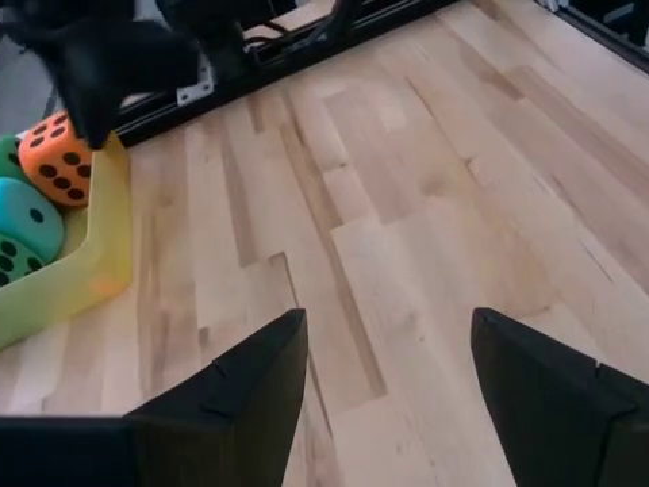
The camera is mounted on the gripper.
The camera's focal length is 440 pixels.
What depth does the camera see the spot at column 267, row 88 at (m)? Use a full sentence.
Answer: Seen from the camera, the spot at column 267, row 88 lies at a depth of 0.567 meters.
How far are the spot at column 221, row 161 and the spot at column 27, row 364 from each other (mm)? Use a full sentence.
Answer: The actual distance between the spot at column 221, row 161 and the spot at column 27, row 364 is close to 268 millimeters.
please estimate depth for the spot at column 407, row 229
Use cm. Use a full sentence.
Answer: The depth of the spot at column 407, row 229 is 35.8 centimeters.
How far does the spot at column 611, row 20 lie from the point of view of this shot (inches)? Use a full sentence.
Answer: The camera sees the spot at column 611, row 20 at a depth of 23.8 inches.
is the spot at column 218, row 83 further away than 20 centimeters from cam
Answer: Yep.
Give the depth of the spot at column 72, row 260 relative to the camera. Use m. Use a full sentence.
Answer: Measured from the camera, the spot at column 72, row 260 is 0.378 meters away.
